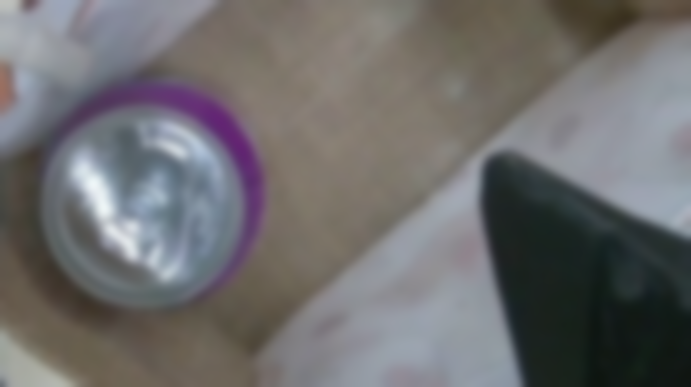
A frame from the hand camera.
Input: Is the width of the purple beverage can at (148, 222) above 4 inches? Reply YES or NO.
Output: NO
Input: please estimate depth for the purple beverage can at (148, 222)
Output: Approximately 8.4 inches
